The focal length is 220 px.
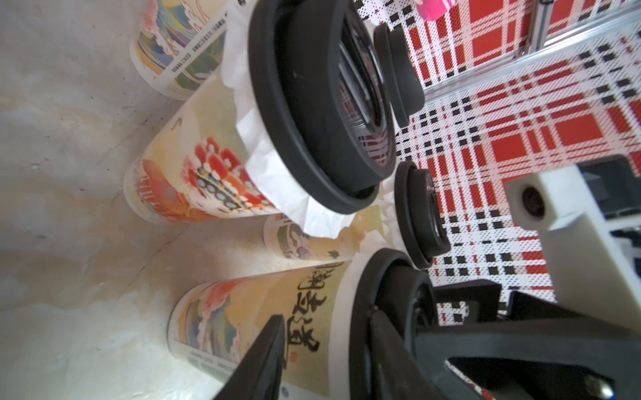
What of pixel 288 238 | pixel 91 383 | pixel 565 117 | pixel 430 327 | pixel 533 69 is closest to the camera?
pixel 430 327

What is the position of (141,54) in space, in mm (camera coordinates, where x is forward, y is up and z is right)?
(184, 110, -149)

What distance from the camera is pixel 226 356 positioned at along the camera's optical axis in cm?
12.5

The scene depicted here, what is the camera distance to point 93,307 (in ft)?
0.455

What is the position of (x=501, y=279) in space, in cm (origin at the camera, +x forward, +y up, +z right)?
(60.4, -20.7, 47.5)

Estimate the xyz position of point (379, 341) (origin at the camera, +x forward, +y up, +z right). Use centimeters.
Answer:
(7.5, -4.5, 1.8)

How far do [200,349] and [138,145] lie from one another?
0.480 feet

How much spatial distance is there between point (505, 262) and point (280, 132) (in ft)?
2.477

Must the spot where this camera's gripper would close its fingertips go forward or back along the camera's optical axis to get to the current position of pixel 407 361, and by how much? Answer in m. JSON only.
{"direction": "back", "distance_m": 0.029}

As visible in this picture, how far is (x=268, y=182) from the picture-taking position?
0.077 m

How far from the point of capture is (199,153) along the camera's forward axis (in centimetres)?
10.8

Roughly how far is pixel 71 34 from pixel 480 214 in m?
0.816

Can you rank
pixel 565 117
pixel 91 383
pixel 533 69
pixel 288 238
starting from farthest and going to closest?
pixel 533 69 → pixel 565 117 → pixel 288 238 → pixel 91 383

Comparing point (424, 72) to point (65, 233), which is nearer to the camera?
point (65, 233)

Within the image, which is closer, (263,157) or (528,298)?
(263,157)

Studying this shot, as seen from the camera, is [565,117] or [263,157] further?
[565,117]

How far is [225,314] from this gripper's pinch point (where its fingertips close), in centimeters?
7.4

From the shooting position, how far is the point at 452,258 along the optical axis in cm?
67.4

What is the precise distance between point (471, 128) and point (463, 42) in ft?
0.751

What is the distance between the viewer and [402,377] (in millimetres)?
60

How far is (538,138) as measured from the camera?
24.09 inches

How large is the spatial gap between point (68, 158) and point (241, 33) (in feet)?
0.491

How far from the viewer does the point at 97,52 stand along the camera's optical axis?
16.2 centimetres

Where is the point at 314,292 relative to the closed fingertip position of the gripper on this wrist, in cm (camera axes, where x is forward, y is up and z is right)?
(1.1, 0.8, -0.5)

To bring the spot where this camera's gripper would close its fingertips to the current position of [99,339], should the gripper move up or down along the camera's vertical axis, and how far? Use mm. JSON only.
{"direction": "down", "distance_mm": 32}

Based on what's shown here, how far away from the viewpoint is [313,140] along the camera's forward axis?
0.237 feet
